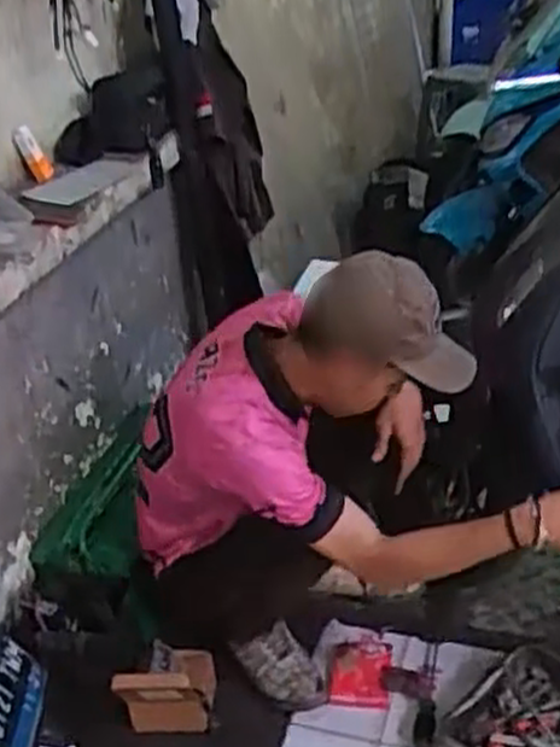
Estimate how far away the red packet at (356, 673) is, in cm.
179.2
